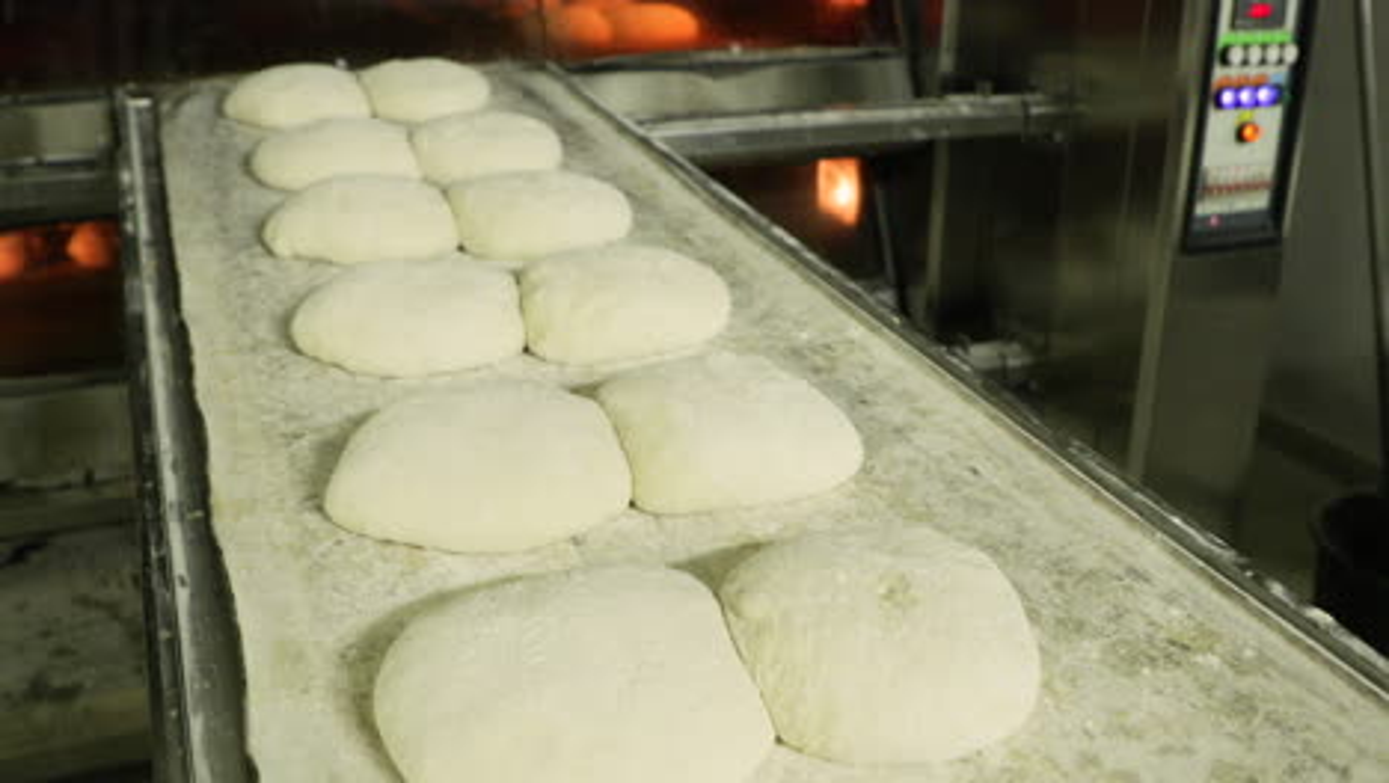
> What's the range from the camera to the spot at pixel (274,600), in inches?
About 52.8 inches from the camera.
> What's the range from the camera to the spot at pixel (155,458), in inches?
About 57.4 inches from the camera.
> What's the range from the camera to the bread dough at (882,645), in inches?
About 50.8 inches from the camera.
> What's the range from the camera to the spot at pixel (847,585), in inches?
About 52.0 inches from the camera.
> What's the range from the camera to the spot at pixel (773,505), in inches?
About 57.8 inches from the camera.
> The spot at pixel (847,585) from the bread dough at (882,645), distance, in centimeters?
I'd say 5.2 centimeters.
